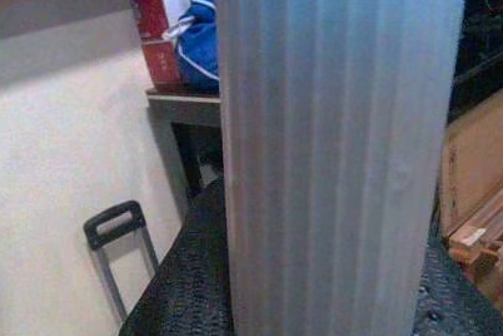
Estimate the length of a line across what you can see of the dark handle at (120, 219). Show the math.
Real size: about 13.6 cm
Opposite edges: (87, 236), (140, 210)
Apparent size = sqrt((140 - 87)^2 + (236 - 210)^2) = 59 px
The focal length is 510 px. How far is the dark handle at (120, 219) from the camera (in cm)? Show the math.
Distance from the camera = focal length * real size / apparent size = 510 * 13.6 / 59 = 117.6 cm
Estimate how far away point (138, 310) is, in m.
0.067
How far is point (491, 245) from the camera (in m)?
0.764
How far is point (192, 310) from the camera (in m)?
0.062
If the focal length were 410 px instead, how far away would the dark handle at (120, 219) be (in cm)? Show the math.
Distance from the camera = focal length * real size / apparent size = 410 * 13.6 / 59 = 94.5 cm
